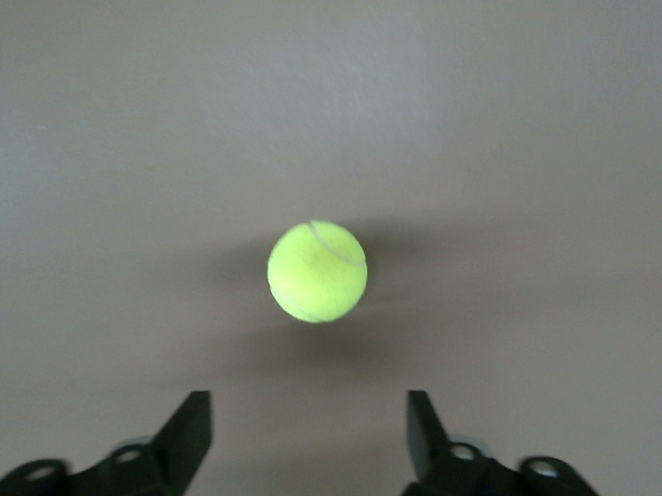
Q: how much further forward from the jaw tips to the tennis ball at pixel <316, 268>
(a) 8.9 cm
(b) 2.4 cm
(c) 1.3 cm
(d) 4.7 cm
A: a
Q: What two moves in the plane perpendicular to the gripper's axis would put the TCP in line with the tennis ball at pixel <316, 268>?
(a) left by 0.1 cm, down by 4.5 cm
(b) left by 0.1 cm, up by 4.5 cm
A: b
